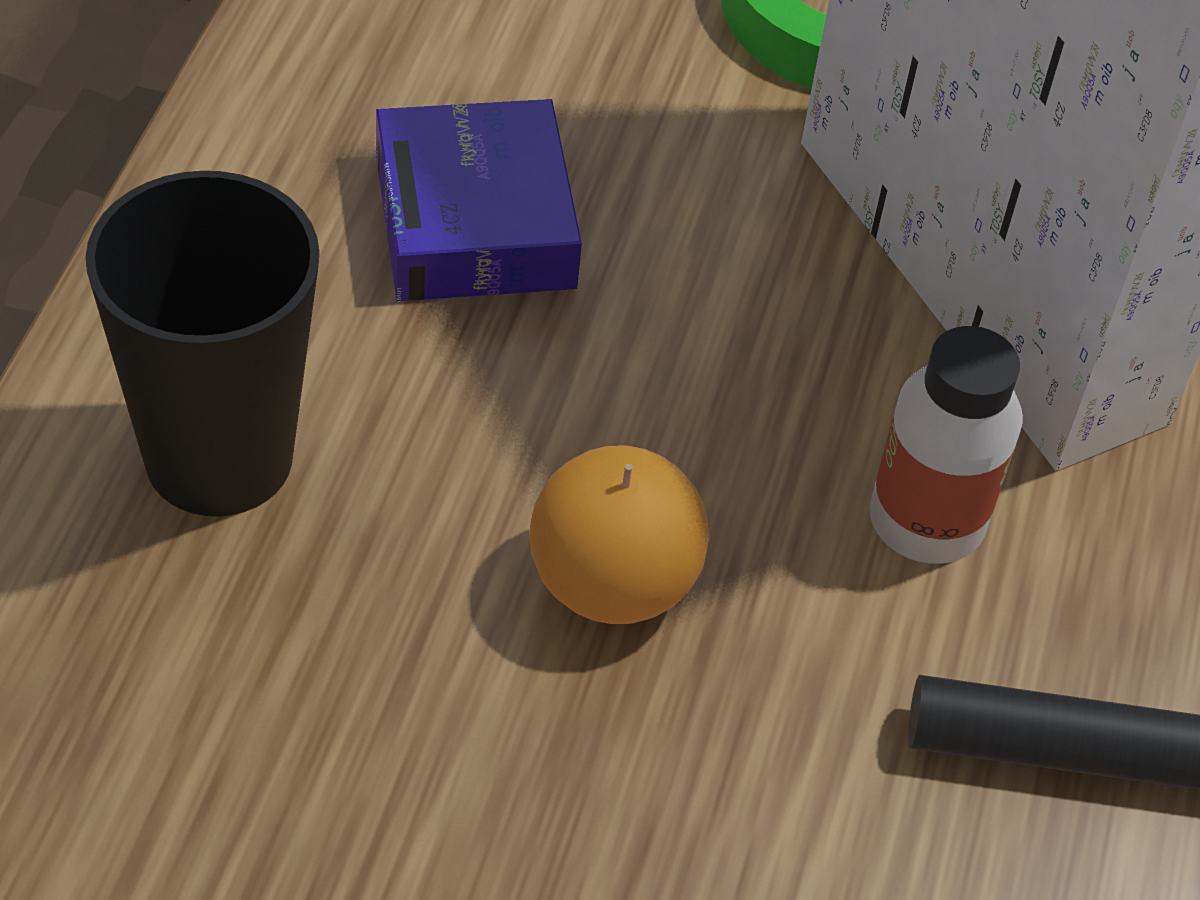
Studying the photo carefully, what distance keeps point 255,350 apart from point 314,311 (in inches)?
5.59

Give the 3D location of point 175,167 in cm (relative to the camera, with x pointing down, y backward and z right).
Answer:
(-11.1, -97.2, -16.7)

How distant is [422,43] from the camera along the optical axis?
102.5 cm

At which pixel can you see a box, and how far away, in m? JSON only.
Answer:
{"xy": [476, 200], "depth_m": 0.936}

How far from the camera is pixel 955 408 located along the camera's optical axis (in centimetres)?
82.4

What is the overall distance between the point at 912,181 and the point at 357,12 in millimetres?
255

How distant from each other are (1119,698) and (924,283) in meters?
0.19

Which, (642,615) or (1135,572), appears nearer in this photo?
(642,615)

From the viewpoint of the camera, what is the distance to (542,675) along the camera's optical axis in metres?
0.84

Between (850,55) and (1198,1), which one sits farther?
(850,55)

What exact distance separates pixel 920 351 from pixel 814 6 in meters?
0.19

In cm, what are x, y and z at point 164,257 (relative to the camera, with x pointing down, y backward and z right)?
(-6.6, -84.1, -14.8)

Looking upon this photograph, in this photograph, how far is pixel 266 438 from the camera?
84.1 cm

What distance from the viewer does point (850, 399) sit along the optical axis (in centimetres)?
92.5

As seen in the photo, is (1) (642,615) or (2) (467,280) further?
(2) (467,280)

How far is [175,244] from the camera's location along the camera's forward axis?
2.755ft

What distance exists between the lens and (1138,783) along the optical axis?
0.83 m

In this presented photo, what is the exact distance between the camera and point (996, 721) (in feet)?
2.67
